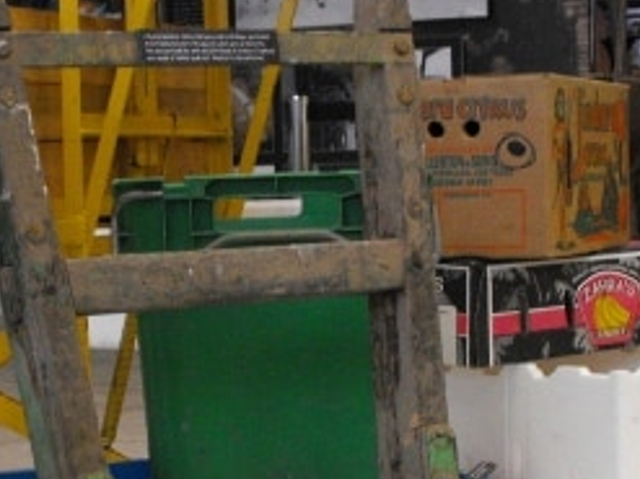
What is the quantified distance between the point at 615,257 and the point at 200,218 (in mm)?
1076

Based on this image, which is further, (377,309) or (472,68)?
(472,68)

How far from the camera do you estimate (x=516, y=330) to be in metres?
3.05

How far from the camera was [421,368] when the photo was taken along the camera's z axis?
1719 mm

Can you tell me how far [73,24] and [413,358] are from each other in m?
1.92

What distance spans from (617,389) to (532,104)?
59 centimetres

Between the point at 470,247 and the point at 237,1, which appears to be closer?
the point at 470,247

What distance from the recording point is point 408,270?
1.73 m

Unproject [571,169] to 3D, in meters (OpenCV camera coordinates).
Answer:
(0.48, -0.13, 3.26)

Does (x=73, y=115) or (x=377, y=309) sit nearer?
(x=377, y=309)

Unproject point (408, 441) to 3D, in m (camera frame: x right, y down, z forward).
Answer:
(0.09, 0.20, 1.71)

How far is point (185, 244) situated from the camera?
2419 millimetres

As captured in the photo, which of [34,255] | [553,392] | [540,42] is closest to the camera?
[34,255]

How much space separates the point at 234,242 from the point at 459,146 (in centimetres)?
122

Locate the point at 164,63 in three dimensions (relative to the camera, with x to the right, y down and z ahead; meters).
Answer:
(-0.15, -0.17, 1.65)

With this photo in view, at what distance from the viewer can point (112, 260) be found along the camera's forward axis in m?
1.61

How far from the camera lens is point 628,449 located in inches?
116

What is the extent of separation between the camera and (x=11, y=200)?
1580mm

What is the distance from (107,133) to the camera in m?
3.60

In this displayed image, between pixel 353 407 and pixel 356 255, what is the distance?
0.56 metres

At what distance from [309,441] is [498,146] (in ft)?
3.85

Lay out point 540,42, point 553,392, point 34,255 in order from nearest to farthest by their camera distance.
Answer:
point 34,255 → point 553,392 → point 540,42

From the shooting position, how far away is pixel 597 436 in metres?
2.96
